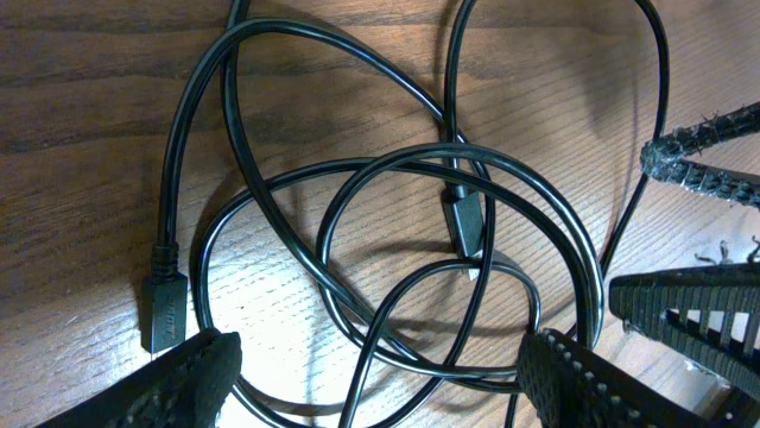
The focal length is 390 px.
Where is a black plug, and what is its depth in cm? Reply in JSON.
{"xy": [164, 287], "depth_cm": 10.7}
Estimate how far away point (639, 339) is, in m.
0.281
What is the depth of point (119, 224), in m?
0.105
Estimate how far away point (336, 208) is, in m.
0.127
